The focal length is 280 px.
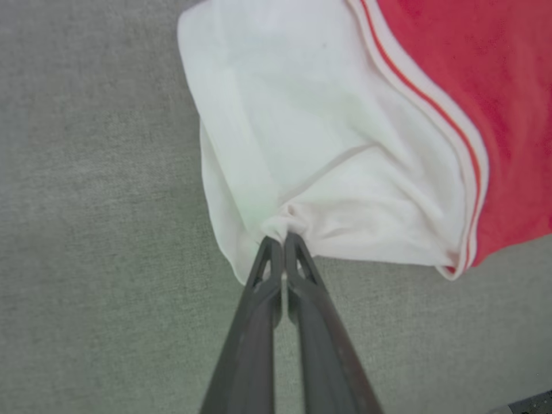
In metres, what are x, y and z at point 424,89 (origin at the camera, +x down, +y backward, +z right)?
(-0.059, -0.137, 0.074)

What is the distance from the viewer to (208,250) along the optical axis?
14.5cm

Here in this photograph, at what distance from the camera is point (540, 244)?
0.16 meters

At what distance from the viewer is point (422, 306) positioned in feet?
0.52

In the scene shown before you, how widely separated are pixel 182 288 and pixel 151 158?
0.07m

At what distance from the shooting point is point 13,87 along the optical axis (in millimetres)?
135

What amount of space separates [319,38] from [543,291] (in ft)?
0.65

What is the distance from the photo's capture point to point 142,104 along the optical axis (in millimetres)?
137

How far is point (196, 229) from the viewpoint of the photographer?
0.14m

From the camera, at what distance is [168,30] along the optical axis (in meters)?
0.14

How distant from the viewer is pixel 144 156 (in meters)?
0.14

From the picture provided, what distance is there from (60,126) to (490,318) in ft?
0.84

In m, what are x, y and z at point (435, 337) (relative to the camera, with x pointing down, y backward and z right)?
(0.077, -0.163, 0.093)

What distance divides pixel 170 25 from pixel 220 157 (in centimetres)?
7.2

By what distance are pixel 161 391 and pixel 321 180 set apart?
13.9cm

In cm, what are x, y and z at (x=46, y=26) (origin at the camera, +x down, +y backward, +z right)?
(-8.9, -13.5, -11.4)

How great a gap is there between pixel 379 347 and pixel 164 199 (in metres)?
0.14

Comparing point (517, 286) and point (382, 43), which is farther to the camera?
point (517, 286)

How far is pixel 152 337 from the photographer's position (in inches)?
5.85
